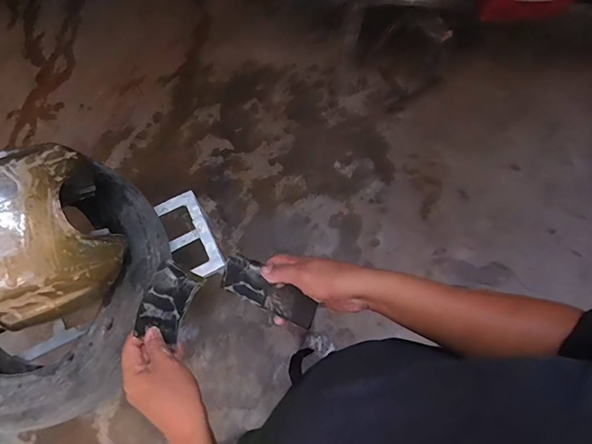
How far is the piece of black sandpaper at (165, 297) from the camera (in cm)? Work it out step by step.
Endpoints: (173, 260), (138, 337)
Real size ≈ 11.3 cm
Apparent size = √((173 − 138)² + (337 − 260)²) = 85 px
Focal length ≈ 390 px
Distance from the camera = focal length × real size / apparent size = 390 × 11.3 / 85 = 51.8 cm
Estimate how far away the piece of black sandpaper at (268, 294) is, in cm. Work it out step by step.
Endpoints: (225, 267), (315, 313)
Real size ≈ 13.9 cm
Apparent size = √((315 − 225)² + (313 − 267)²) = 101 px
Distance from the camera = focal length × real size / apparent size = 390 × 13.9 / 101 = 53.7 cm
